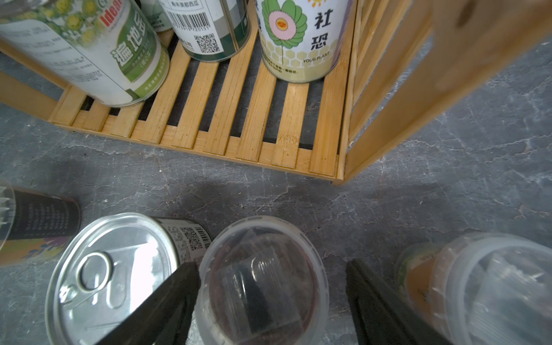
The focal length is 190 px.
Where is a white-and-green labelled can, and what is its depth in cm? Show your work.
Position in the image: (211, 25)
Edge pixels: (174, 30), (250, 30)
Apparent size = 250 − 174 = 76 px
Physical size ≈ 6.9 cm
Depth = focal length × physical size / apparent size = 190 × 6.9 / 76 = 17.2 cm
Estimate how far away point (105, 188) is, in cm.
19.0
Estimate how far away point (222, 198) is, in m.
0.178
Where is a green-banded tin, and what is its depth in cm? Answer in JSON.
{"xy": [125, 253], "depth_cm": 11.5}
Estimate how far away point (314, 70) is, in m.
0.164
